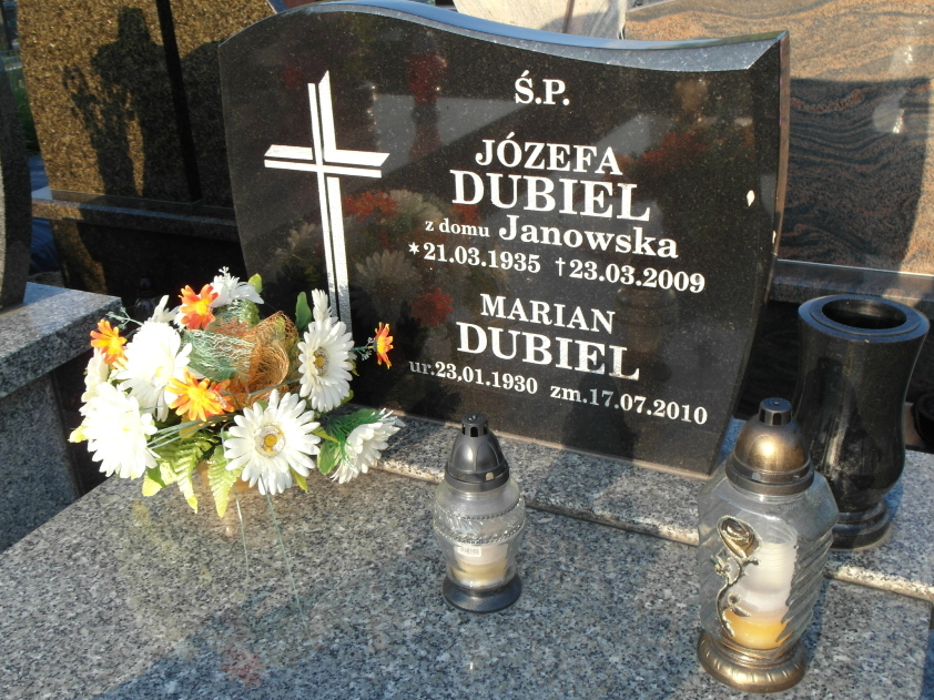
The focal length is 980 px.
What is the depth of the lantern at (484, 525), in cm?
112.0
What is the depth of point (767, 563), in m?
0.917
